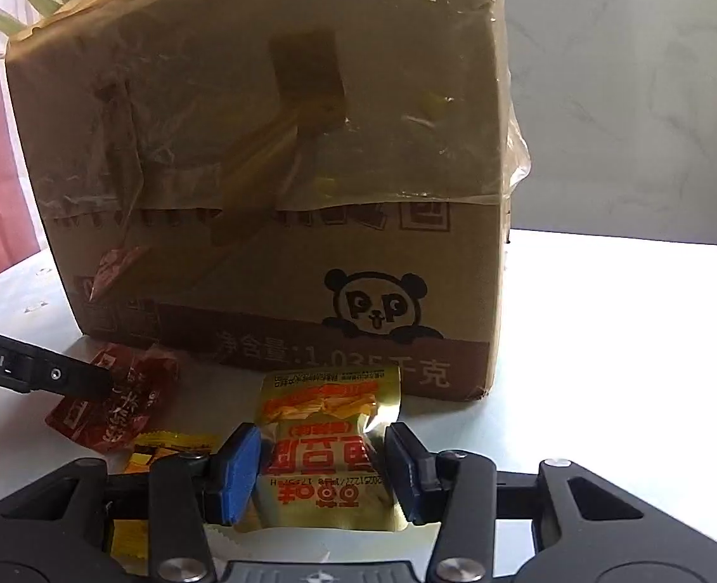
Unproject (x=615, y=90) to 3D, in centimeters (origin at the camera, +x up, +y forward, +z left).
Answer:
(63.2, 122.8, -81.2)

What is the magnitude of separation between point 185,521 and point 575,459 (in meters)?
0.172

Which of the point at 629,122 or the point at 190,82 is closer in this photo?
the point at 190,82

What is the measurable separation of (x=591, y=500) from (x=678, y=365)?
0.671 ft

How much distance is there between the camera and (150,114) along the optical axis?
0.204 meters

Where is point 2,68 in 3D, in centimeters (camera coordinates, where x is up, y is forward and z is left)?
(34.1, 49.3, 51.1)

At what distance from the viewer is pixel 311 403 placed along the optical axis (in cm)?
14.9

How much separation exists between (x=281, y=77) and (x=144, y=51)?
2.90 inches

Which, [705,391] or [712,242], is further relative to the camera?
[712,242]

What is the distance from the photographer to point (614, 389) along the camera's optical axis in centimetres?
21.6

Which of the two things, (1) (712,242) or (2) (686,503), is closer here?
(2) (686,503)

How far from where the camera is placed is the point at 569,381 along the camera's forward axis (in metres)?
0.228

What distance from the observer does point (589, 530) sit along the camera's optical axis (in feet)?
0.202

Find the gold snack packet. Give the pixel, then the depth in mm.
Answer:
(327, 450), 130 mm

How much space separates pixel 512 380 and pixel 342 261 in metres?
0.108

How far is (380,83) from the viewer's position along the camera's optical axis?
0.167 meters

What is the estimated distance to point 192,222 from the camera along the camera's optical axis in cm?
22.2

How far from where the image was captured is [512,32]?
123.3cm
